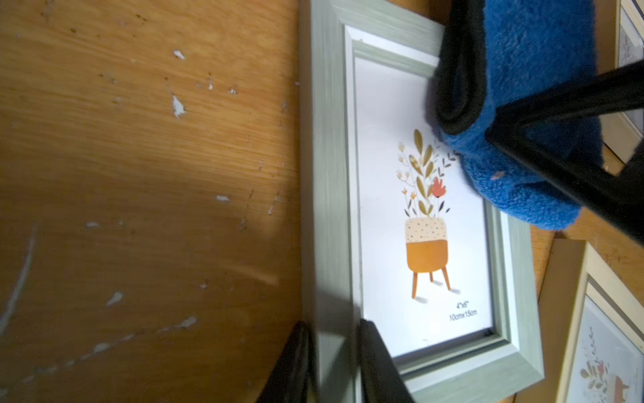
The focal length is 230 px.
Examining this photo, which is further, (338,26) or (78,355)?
(338,26)

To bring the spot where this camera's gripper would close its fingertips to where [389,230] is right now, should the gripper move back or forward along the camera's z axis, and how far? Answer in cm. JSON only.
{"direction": "forward", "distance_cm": 1.9}

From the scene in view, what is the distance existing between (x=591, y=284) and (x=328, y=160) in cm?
23.6

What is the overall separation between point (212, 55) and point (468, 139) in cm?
12.6

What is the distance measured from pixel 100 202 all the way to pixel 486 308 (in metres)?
0.20

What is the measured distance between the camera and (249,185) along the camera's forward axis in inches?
3.90

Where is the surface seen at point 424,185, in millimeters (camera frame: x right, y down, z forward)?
(56, -8, 126)

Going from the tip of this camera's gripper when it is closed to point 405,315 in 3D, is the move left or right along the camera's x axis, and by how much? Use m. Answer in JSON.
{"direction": "right", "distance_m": 0.040}

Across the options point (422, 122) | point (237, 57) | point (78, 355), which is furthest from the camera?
point (422, 122)

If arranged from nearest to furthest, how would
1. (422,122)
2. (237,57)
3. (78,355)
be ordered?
(78,355) < (237,57) < (422,122)

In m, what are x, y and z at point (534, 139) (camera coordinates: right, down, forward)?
(0.096, -0.027, 0.103)

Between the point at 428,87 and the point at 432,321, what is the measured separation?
0.402 ft

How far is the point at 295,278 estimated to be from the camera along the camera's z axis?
10.4cm

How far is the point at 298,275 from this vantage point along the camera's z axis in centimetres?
10.5

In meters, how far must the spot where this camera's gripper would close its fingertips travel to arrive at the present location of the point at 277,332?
0.02

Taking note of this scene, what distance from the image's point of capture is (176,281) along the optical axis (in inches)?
3.40

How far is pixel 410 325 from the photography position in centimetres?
11.4

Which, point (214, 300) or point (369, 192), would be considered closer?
point (214, 300)

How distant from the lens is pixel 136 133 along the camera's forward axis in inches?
3.36

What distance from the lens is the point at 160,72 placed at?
0.295ft

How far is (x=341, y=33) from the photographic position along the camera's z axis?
10.2 centimetres

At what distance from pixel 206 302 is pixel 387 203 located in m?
0.09

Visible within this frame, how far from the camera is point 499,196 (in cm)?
11.9

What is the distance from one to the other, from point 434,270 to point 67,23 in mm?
184

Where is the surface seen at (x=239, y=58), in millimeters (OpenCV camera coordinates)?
(-39, -61, 102)

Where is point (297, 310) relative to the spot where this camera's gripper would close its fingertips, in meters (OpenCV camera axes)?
(-0.013, -0.004, 0.008)

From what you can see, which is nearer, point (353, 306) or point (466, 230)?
point (353, 306)
